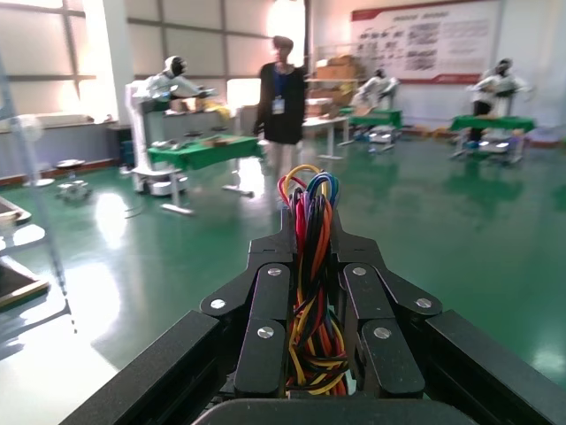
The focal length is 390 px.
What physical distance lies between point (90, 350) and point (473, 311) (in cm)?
216.8

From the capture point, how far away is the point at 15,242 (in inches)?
58.56

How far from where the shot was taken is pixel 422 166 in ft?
18.656

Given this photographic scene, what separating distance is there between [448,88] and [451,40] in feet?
2.776

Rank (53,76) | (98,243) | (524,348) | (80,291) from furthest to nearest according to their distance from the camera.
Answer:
(53,76) → (98,243) → (80,291) → (524,348)

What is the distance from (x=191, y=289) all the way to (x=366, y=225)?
1858 mm

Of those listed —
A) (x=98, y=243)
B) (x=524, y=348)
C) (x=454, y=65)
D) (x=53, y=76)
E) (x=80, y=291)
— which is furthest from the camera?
(x=454, y=65)

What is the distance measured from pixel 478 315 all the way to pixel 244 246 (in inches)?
67.22

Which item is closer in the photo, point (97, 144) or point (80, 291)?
point (80, 291)

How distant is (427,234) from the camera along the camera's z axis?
3427mm

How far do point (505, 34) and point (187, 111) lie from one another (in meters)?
5.706

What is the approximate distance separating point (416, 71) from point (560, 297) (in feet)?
20.493

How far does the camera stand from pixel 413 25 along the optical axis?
743.8 cm

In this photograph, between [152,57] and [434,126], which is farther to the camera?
[434,126]

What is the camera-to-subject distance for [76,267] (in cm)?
299.2

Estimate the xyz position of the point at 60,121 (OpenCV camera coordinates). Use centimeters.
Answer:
(-308.8, -125.7, 534.9)

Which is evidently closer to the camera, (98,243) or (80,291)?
(80,291)

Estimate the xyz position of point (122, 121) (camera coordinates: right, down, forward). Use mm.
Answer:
(-2315, -1306, 5571)

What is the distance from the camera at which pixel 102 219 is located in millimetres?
3947

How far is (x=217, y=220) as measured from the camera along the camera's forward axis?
364.7cm

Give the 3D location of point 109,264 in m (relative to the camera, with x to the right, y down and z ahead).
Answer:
(-1.348, 0.403, 2.987)

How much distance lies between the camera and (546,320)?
222.3 cm

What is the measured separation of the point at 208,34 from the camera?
673.9 cm
